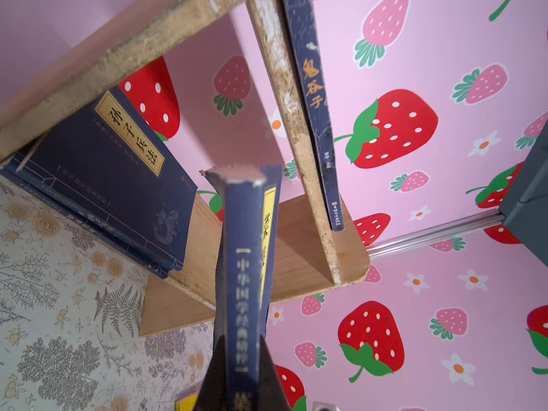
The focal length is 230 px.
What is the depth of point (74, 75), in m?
0.128
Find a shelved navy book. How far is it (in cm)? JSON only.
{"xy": [101, 169], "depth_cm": 21.5}
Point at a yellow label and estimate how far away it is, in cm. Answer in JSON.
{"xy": [110, 110], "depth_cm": 23.4}
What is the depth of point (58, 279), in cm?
37.9
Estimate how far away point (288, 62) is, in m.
0.129
